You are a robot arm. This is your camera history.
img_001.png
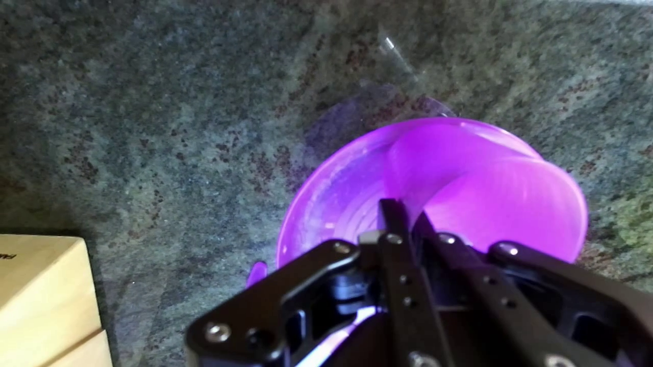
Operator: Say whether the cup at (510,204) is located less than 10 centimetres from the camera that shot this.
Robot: no
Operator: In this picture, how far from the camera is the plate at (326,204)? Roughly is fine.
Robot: approx. 23 centimetres
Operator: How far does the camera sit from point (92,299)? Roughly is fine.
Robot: approx. 30 centimetres
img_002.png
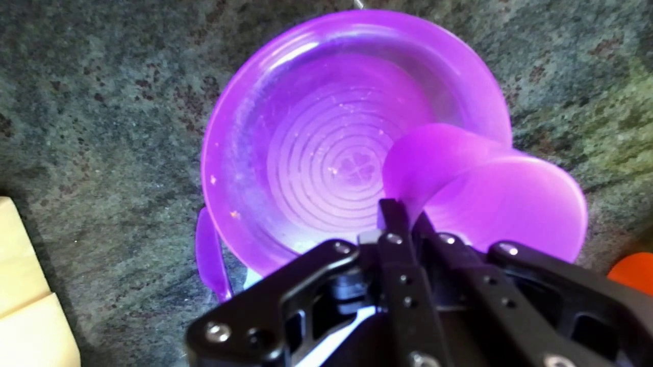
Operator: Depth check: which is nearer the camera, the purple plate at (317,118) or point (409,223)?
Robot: point (409,223)
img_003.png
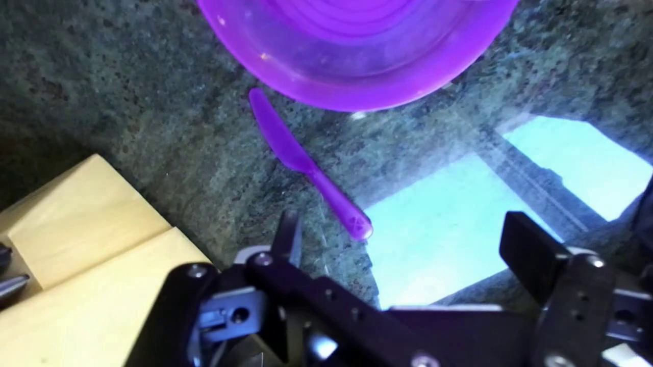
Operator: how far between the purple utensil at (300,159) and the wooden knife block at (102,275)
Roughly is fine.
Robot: approx. 16 centimetres
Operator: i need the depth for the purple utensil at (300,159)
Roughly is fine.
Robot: approx. 32 centimetres
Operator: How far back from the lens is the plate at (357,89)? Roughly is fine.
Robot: approx. 24 centimetres
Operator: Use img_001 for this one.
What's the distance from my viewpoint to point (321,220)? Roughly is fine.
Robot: approx. 24 centimetres
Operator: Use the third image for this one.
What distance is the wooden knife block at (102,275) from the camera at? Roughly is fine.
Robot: approx. 24 centimetres
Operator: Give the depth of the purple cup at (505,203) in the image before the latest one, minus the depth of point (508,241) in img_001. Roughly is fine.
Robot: 6 centimetres
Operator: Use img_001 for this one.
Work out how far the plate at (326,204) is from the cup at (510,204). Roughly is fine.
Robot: approx. 10 centimetres
